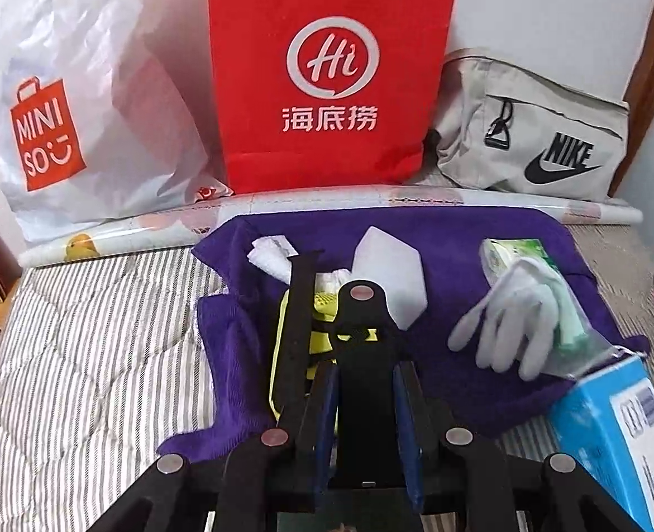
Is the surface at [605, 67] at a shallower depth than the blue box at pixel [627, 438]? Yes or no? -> no
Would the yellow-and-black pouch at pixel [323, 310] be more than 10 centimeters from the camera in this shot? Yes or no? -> yes
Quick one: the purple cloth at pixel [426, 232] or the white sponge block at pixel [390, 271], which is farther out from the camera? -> the purple cloth
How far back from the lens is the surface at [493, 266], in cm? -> 29.6 centimeters
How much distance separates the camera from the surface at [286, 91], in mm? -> 301 millimeters
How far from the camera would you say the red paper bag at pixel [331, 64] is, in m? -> 0.284 meters
